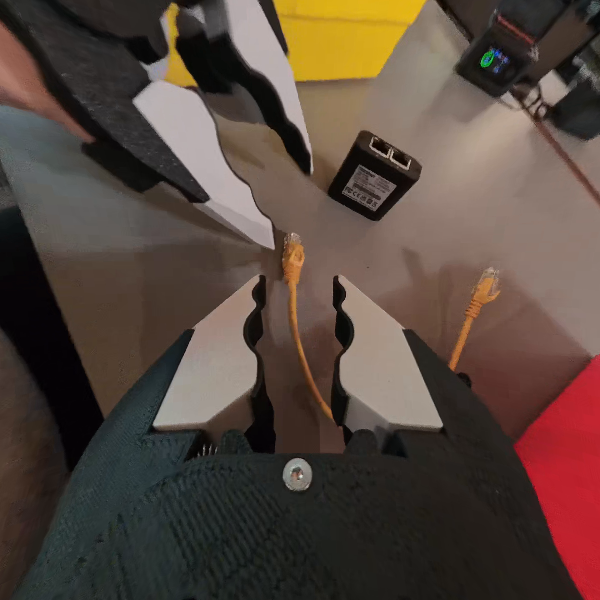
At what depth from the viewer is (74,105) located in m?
0.075

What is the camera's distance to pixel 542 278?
0.842 feet

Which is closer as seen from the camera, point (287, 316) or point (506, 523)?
point (506, 523)

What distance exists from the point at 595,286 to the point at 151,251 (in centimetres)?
43.6

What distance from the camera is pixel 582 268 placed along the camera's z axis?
11.03 inches

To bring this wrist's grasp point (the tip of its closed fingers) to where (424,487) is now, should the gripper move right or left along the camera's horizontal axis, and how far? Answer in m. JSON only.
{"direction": "right", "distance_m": 0.024}

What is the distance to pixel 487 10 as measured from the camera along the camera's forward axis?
1.393ft

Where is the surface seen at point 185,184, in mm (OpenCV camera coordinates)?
(-47, -48, 104)

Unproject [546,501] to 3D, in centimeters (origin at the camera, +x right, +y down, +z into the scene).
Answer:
(13.2, 10.8, 13.5)

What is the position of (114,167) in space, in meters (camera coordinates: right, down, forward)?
(-0.075, -0.054, 0.102)

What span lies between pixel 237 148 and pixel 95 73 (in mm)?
142

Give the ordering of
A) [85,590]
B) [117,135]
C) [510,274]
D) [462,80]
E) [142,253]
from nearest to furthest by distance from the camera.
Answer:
[85,590] → [117,135] → [142,253] → [510,274] → [462,80]

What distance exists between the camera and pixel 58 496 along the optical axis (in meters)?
0.140

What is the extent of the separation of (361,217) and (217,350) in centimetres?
18.0

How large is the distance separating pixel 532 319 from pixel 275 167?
273 millimetres

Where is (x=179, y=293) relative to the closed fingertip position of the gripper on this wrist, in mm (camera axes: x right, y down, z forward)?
(-76, 9, 6)

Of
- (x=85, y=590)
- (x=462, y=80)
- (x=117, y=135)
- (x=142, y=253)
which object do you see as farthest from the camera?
(x=462, y=80)

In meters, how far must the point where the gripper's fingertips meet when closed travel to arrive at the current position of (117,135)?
0.101

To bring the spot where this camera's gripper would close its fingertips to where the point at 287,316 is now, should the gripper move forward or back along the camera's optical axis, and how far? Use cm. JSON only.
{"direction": "forward", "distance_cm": 2.1}

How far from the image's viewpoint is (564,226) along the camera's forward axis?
0.296m

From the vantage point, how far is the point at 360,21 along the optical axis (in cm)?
21.4

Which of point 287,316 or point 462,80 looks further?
point 462,80

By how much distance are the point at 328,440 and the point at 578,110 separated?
0.543m

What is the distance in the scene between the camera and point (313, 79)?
0.249m

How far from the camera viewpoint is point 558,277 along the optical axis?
265 millimetres

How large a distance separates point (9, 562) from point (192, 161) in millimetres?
194

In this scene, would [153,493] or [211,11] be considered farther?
[211,11]
